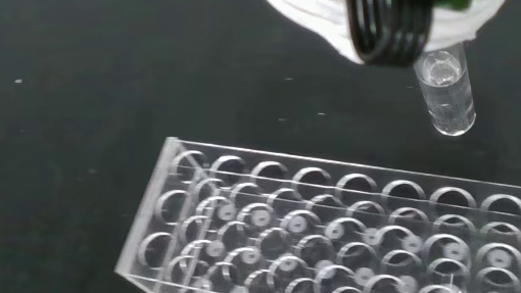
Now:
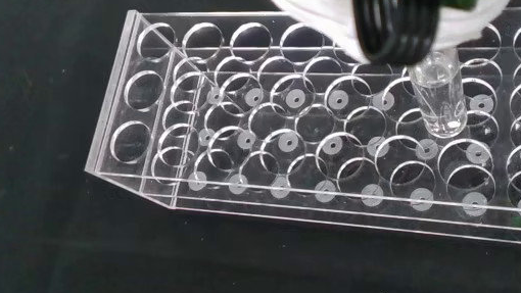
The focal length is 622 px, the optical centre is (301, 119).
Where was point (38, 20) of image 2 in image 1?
[77, 123]
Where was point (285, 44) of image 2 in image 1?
[297, 180]
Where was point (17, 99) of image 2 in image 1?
[48, 191]
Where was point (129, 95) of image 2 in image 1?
[161, 209]
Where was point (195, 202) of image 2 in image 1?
out of view
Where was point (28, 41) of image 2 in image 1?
[65, 140]
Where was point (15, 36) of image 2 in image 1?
[54, 134]
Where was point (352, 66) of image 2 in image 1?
[351, 209]
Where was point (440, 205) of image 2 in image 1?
out of view
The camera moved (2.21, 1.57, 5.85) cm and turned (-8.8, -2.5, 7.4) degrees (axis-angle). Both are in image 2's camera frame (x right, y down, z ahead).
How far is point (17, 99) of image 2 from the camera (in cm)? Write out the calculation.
Same point in image 1: (48, 191)
Lens distortion: small
Corrected for the turn = (48, 191) rotated by (8.8, 2.5, -7.4) degrees = (86, 124)
Shift in x = 86 - 17 = 69 px
Pixels from centre = 86 - 301 = -215 px
Depth = (focal length · move right - pixels from centre · move ahead) / shift = (622 · 2.21 - (-215) · 5.85) / 69 = (1374.62 - (-1257.75)) / 69 = 2632.37 / 69 = 38.2 cm
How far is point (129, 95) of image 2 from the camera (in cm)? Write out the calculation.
Same point in image 1: (161, 209)
Lens distortion: small
Corrected for the turn = (161, 209) rotated by (8.8, 2.5, -7.4) degrees = (197, 128)
Shift in x = 197 - 129 = 68 px
Pixels from centre = 197 - 301 = -104 px
Depth = (focal length · move right - pixels from centre · move ahead) / shift = (622 · 2.21 - (-104) · 5.85) / 68 = (1374.62 - (-608.4)) / 68 = 1983.02 / 68 = 29.2 cm
